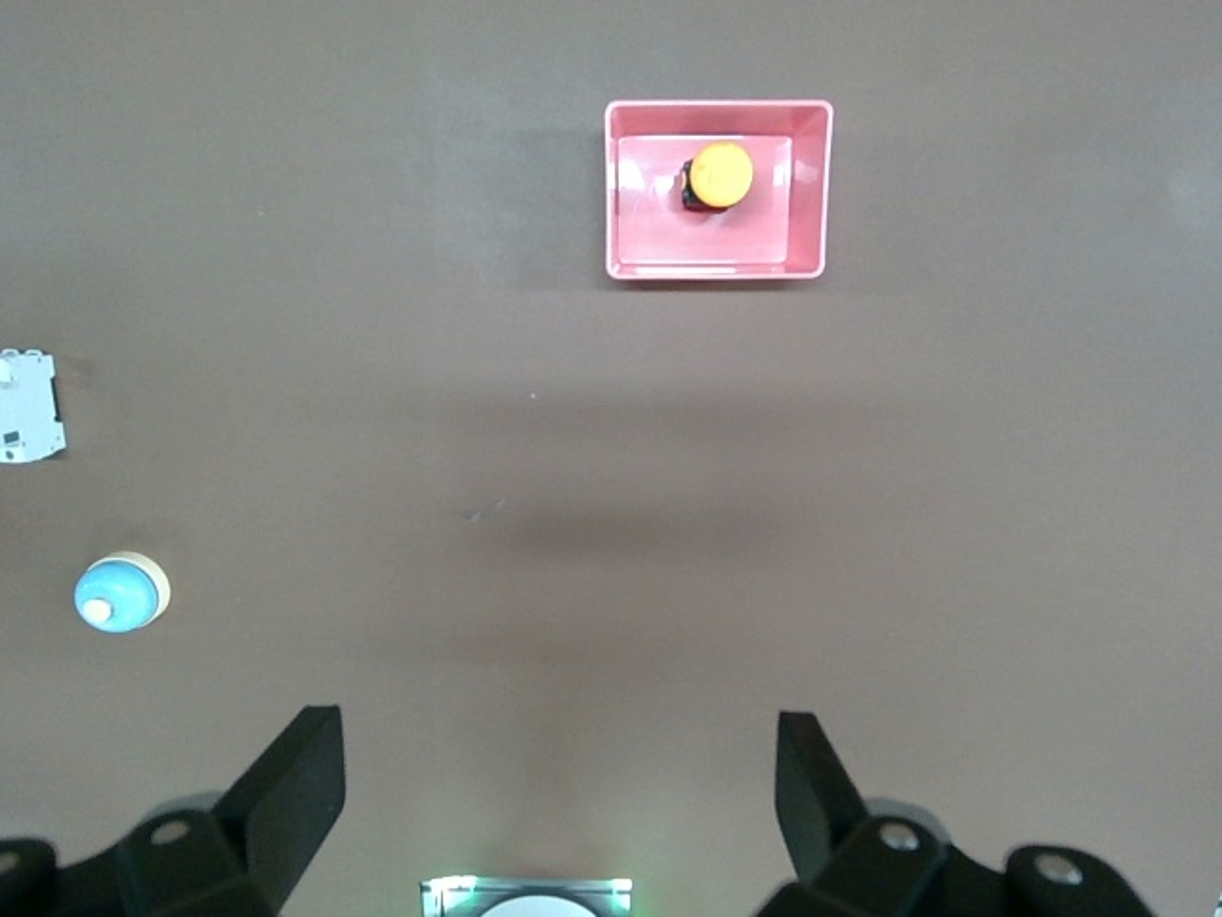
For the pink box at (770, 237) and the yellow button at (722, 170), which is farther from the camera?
It's the pink box.
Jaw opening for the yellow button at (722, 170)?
About 40 mm across.
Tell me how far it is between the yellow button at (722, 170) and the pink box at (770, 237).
The distance is about 103 mm.
